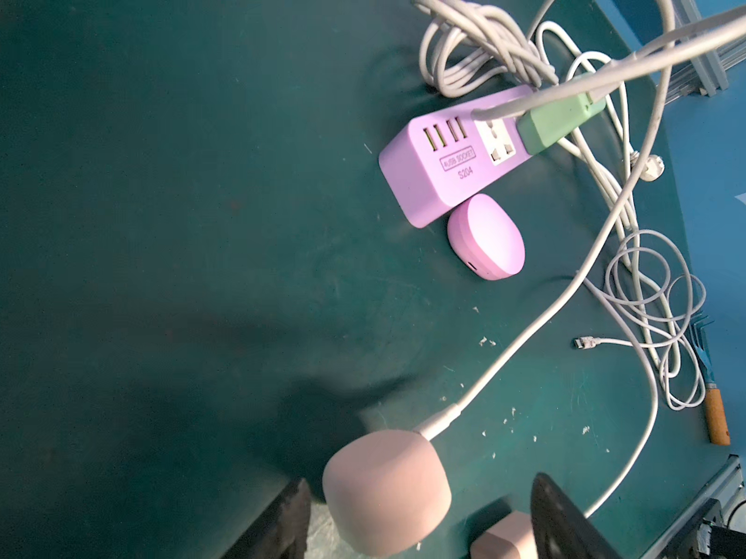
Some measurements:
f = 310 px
Q: Would the gripper still be short of the round pink plug located at 388,492 after advancing 0.73 in in the direction it points?
Options: Yes | No
A: No
Q: left or right of the gripper, the round pink plug located at 388,492?
Options: right | left
A: left
Q: How far is the round pink plug located at 388,492 displaced vertically from the end effector's aim, in the end effector frame (inches)?
A: 0.7 in down
